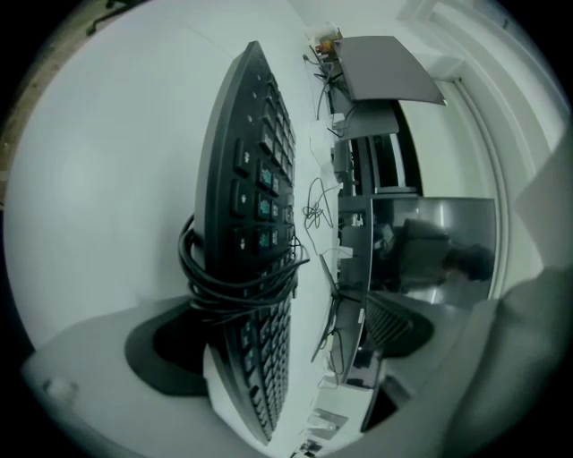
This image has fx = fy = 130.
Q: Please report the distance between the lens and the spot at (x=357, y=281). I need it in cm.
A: approx. 42.4 cm
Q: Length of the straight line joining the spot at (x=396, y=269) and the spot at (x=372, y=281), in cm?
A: approx. 6.9 cm
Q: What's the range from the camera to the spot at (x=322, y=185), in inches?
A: approx. 13.5 in
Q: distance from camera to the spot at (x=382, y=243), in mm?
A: approx. 302 mm
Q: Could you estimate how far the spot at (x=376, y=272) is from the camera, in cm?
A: approx. 30.7 cm
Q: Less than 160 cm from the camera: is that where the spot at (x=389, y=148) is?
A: yes
